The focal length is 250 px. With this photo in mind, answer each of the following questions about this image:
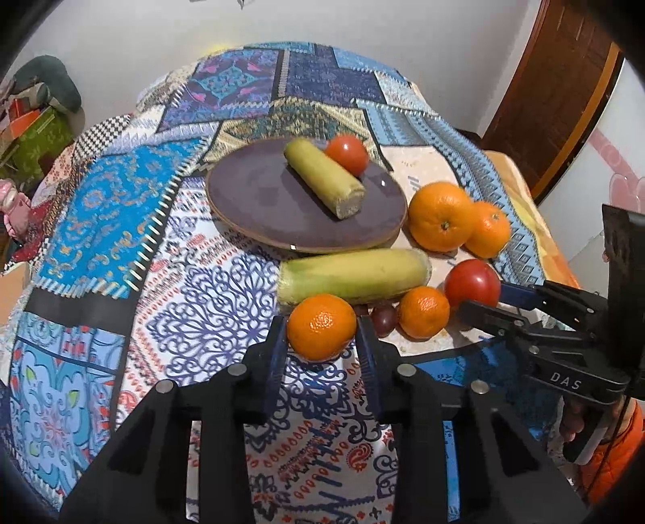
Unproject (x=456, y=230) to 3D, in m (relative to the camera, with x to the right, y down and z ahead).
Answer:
(0.117, -0.026, 0.196)

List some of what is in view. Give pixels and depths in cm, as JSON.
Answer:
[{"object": "purple plate", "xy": [258, 201], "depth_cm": 21.4}, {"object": "small mandarin", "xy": [321, 328], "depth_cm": 10.7}, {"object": "patchwork cloth", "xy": [120, 225], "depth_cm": 17.7}, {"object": "dark small fruit", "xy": [383, 318], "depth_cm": 15.6}]

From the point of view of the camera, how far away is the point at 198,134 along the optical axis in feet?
0.969

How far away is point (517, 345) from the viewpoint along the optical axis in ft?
0.336

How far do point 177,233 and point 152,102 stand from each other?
47.3 centimetres

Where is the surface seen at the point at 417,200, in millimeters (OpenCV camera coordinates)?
(84, -53, 207)

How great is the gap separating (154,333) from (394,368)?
0.464ft

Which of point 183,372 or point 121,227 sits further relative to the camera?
point 121,227

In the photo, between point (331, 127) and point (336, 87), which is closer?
point (331, 127)

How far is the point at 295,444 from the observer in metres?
0.102

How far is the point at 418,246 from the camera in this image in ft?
0.738

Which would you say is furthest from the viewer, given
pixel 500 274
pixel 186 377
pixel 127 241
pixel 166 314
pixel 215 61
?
pixel 215 61

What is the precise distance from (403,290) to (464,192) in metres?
0.119

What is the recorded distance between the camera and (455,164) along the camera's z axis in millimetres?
296

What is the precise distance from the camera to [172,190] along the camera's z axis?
0.212 metres

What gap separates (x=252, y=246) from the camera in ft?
0.620

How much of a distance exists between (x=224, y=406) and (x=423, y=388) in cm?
6.0

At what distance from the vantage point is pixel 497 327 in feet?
0.406
